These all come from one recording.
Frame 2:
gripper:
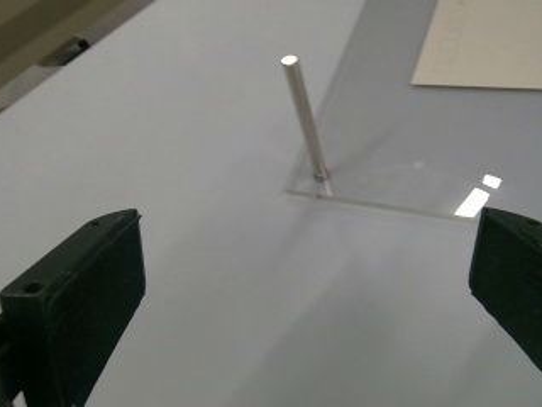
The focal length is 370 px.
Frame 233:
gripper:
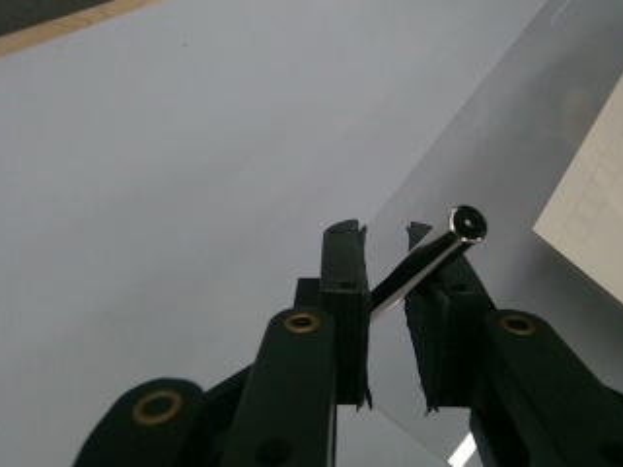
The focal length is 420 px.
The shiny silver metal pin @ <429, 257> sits 8.0 cm from the camera.
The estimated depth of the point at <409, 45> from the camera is 30.7 cm.
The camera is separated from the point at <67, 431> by 17.6 cm.
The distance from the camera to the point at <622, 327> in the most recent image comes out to 19.7 cm.
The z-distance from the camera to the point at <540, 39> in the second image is 31.3 cm.
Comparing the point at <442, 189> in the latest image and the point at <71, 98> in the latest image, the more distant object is the point at <71, 98> in the latest image.
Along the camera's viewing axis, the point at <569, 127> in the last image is 26.5 cm out.
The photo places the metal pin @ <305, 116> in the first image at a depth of 15.6 cm.
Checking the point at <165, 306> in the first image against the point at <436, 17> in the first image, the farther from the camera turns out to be the point at <436, 17> in the first image.
